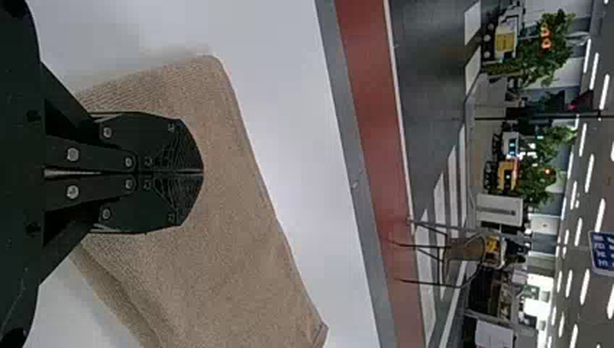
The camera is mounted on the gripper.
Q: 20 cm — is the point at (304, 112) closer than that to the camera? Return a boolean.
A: false
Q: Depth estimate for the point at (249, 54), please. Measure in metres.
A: 0.330 m
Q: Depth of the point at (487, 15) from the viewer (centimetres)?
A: 819.1 cm
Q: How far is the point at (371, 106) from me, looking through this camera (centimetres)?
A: 257.0 cm
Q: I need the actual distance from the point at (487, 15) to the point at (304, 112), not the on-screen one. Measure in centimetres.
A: 998.3 cm
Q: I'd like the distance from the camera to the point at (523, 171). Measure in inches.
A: 372.1 in
